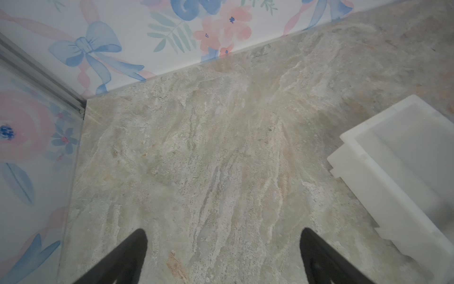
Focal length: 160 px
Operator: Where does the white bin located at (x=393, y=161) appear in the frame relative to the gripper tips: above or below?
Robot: Above.
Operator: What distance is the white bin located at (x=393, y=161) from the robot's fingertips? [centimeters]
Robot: 31.1 cm.
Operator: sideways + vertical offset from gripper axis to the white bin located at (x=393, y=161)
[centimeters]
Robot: Right: 26.8 cm and down: 5.0 cm.
